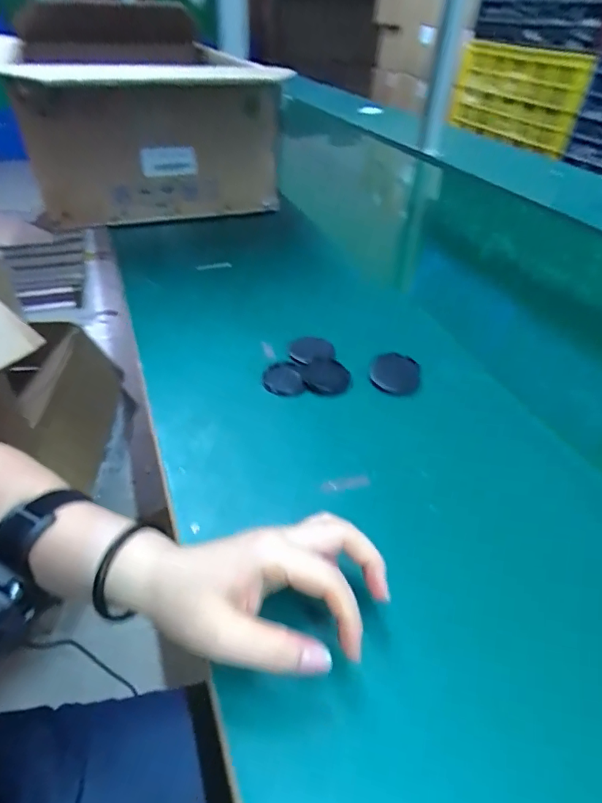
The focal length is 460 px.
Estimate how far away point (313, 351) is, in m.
0.506
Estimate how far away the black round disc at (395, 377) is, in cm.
48.5
